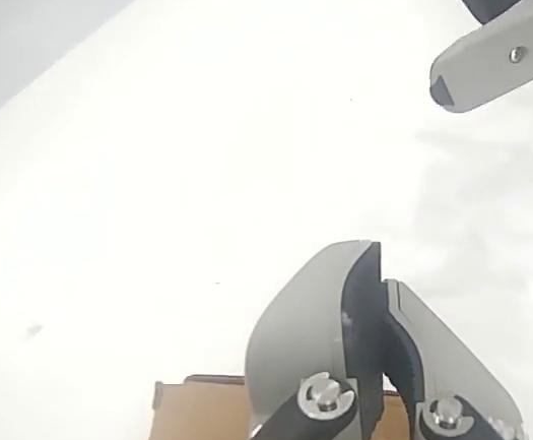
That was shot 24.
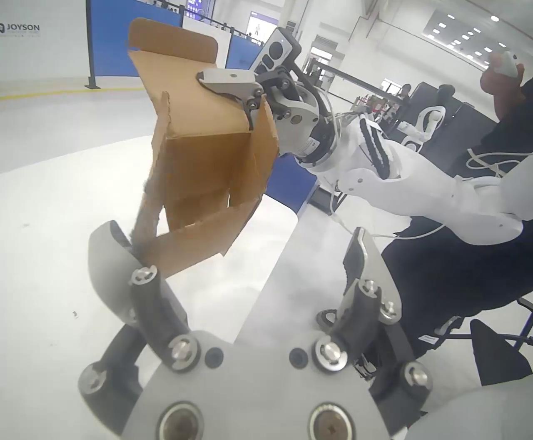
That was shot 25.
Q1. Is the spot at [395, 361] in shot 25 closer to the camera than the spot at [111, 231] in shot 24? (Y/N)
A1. Y

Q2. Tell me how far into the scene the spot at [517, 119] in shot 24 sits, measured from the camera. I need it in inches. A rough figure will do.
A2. 13 in

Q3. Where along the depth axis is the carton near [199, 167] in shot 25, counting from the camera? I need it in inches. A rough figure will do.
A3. 6 in

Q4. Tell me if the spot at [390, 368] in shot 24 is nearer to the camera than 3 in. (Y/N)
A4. N

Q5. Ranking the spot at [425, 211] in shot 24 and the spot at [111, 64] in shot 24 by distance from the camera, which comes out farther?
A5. the spot at [111, 64] in shot 24

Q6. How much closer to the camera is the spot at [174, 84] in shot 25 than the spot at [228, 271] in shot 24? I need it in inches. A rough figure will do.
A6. 7 in

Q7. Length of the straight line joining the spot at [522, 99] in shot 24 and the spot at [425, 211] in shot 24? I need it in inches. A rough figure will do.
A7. 5 in

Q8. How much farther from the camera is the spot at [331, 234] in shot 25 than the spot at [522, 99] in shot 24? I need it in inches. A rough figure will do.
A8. 57 in

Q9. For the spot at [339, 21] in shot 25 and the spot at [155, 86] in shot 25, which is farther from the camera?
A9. the spot at [339, 21] in shot 25

